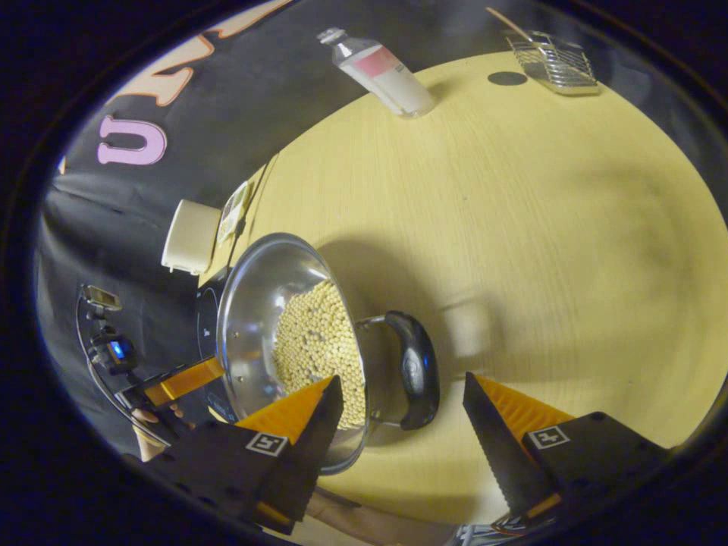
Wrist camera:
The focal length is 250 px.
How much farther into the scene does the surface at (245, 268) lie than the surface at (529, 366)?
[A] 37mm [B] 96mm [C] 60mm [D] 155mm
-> [D]
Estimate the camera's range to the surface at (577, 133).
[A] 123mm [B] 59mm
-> [A]
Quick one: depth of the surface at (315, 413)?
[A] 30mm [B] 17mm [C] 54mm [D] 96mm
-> [D]
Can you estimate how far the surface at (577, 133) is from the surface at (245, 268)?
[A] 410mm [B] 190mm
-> [A]
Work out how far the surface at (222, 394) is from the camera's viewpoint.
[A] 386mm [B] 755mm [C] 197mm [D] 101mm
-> [A]
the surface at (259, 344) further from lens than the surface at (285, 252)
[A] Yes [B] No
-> [A]
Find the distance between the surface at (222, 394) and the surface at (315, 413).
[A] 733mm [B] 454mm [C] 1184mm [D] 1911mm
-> [B]
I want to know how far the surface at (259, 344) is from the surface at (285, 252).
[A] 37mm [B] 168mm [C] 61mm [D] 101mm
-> [B]
